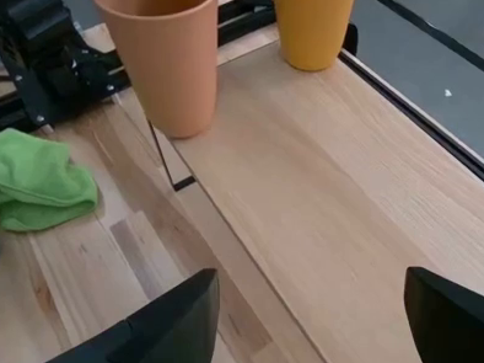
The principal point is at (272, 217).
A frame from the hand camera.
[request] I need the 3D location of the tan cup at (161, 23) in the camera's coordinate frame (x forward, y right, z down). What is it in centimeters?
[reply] (26.4, -7.9, -12.7)
